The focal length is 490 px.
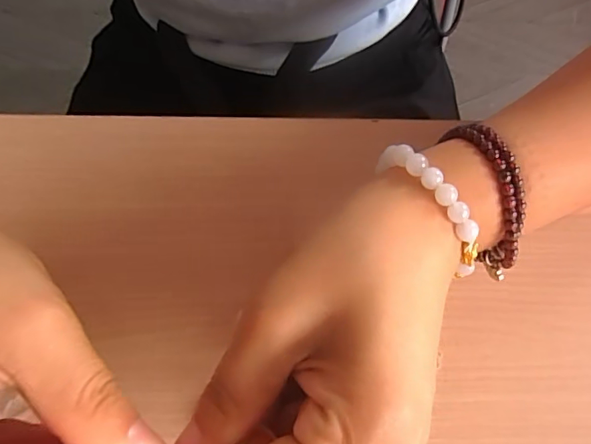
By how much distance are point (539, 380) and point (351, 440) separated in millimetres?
123

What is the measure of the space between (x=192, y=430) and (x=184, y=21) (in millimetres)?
300

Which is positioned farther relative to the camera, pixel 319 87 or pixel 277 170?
pixel 319 87

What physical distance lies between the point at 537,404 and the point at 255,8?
0.873 ft

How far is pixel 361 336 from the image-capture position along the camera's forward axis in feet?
0.44

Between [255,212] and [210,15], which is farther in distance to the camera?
[210,15]

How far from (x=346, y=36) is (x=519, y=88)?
2.711 feet

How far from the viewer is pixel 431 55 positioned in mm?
500

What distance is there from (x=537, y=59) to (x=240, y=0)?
102.4 cm

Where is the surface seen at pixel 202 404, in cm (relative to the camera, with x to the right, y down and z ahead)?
(-2.7, 5.5, 15.7)

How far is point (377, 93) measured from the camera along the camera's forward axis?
0.46 m

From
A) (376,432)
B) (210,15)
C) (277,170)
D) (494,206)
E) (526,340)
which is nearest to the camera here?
(376,432)

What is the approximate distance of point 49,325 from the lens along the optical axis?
5.80 inches

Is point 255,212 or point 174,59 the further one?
point 174,59

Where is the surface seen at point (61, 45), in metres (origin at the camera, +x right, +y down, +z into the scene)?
(-0.571, -0.441, 1.283)

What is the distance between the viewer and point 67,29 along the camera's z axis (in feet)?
4.27

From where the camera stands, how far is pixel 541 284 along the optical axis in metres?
0.22

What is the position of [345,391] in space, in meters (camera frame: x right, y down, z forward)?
(0.014, 0.044, 0.129)

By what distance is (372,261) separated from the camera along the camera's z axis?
0.14m

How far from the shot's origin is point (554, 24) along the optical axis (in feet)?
3.73

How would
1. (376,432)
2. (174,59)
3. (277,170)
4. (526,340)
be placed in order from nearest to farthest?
(376,432) < (526,340) < (277,170) < (174,59)

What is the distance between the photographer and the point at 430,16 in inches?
19.43

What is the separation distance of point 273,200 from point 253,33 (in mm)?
174
